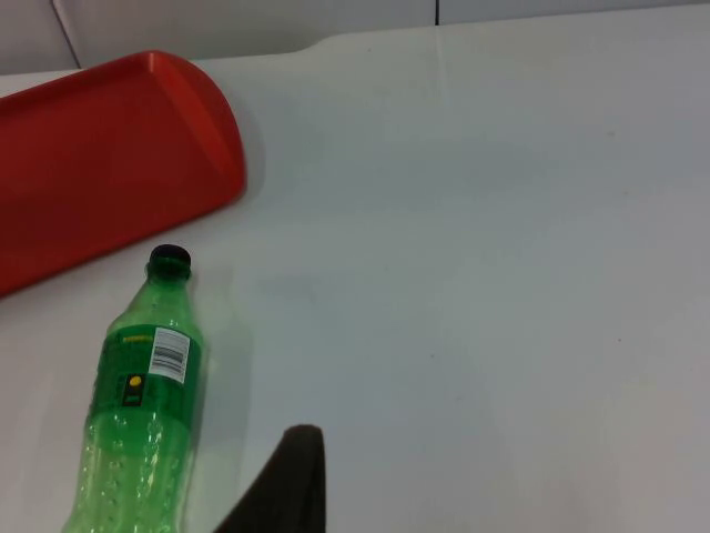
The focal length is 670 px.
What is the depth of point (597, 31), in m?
0.698
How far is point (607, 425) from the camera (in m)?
0.421
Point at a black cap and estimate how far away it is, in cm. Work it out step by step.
Pixel: (169, 261)
Opposite edges: (149, 261), (190, 261)
Apparent span = 190 − 149 = 41 px
Real span ≈ 2.8 cm
Depth = focal length × real span ÷ apparent span = 670 × 2.8 ÷ 41 = 45.8 cm
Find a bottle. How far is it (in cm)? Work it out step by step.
Pixel: (137, 454)
Opposite edges: (95, 384), (194, 404)
Apparent span = √((194 − 95)² + (404 − 384)²) = 101 px
Real span ≈ 5.8 cm
Depth = focal length × real span ÷ apparent span = 670 × 5.8 ÷ 101 = 38.5 cm
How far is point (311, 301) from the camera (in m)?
0.501
